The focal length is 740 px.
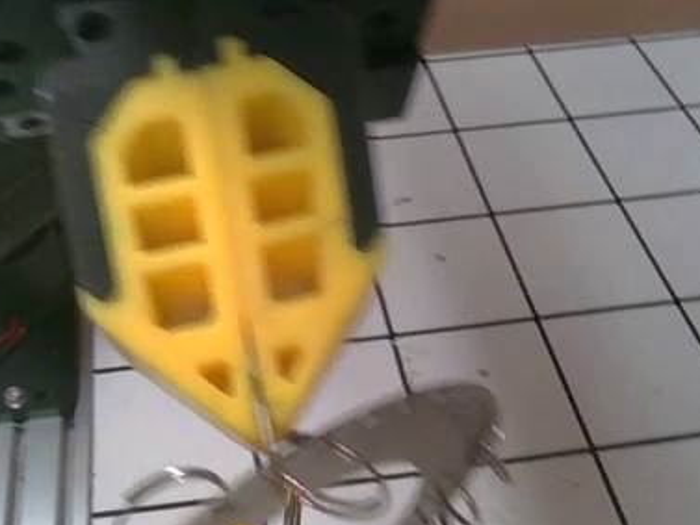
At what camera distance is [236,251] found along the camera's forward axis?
4.61 inches

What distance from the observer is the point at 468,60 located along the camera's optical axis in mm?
710

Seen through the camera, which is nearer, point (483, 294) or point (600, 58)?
point (483, 294)

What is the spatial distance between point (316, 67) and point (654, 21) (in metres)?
0.793

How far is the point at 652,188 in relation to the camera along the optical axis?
0.606 m

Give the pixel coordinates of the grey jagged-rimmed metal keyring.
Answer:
(427, 436)

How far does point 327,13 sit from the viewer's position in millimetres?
122

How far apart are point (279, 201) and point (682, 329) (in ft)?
1.503

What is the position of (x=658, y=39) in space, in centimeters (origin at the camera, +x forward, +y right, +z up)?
(74.4, 28.7, 20.7)

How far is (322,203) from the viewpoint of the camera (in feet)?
0.396

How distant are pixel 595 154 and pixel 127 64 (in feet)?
1.858

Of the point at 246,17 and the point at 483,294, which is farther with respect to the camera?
the point at 483,294

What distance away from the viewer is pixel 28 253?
424 millimetres

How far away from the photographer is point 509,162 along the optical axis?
0.618 m

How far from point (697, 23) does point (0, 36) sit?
0.840m

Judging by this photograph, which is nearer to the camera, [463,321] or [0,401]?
[0,401]

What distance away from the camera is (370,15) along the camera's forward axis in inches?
6.15

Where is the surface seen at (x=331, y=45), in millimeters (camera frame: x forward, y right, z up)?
(122, -3, 35)
